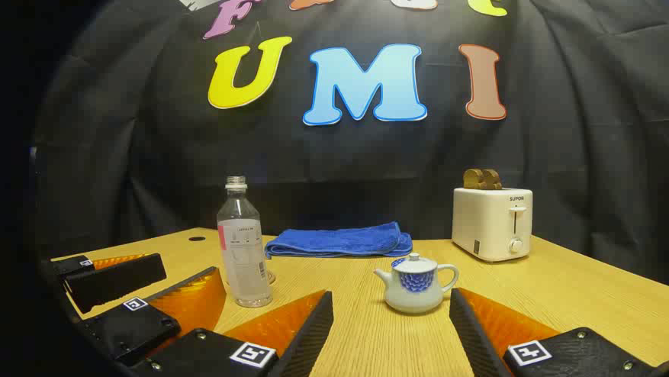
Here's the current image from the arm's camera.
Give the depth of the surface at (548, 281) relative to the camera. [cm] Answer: approx. 25.2 centimetres
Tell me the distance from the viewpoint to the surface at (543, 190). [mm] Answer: approx. 538 millimetres
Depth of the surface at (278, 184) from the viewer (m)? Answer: approx. 0.717 metres
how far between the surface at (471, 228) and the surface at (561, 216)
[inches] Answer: approx. 14.9 inches
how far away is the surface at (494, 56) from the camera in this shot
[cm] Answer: approx. 58.1 centimetres
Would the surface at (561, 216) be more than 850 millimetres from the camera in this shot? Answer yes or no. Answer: no
